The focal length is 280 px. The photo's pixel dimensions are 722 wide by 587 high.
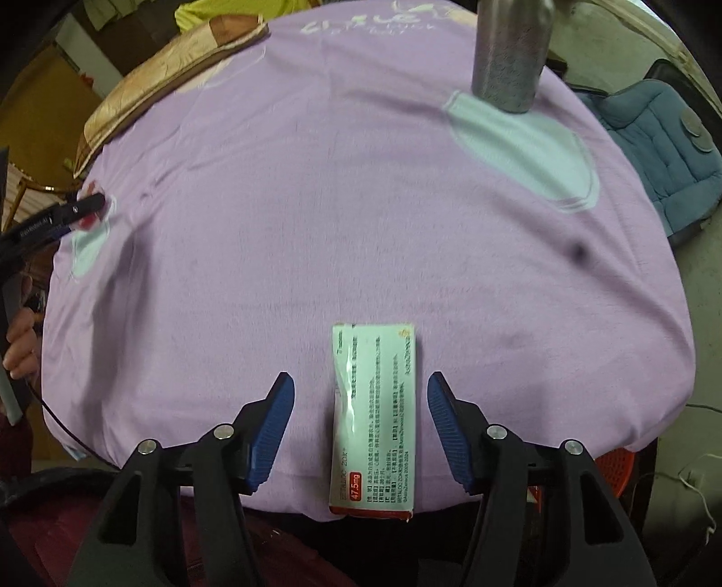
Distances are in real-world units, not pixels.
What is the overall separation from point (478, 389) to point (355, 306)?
91 millimetres

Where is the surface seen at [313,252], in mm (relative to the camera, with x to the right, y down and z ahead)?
(-33, -39, 188)

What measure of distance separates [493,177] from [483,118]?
7.7 centimetres

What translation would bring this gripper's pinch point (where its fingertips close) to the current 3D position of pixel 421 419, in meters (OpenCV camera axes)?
(0.033, 0.026, 0.017)

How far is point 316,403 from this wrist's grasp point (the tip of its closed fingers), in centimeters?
4.8

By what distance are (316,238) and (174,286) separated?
5.36 inches

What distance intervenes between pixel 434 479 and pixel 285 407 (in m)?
0.099

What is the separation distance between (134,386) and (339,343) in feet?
0.704

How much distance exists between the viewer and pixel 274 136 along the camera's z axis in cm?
22.9

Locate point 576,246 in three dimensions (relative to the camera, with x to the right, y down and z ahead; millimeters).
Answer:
(159, -46, 157)

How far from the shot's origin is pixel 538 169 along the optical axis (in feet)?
0.573

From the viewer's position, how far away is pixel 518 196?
0.570ft

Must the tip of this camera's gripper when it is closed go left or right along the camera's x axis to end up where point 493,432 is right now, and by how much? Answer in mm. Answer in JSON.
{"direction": "right", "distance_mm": 40}

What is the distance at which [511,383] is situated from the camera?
0.145 metres

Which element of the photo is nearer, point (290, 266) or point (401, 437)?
point (401, 437)

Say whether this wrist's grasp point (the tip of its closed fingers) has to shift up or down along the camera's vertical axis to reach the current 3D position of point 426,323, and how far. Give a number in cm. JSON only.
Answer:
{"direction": "up", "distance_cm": 2.8}

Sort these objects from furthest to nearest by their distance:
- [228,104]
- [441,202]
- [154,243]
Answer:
[228,104]
[154,243]
[441,202]

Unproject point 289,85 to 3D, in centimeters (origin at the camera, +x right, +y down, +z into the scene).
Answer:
(-9.0, -27.8, 25.4)

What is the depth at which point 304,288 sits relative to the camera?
7.19 inches

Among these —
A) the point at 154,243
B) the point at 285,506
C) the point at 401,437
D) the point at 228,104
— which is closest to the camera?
the point at 401,437

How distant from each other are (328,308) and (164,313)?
153mm

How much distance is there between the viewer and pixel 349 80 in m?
0.234

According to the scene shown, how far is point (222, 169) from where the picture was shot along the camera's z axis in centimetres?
23.0

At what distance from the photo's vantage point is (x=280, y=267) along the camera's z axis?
0.622ft

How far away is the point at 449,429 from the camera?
88 mm

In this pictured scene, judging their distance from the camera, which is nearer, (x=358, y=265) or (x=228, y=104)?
(x=358, y=265)

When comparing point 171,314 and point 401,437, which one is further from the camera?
point 171,314
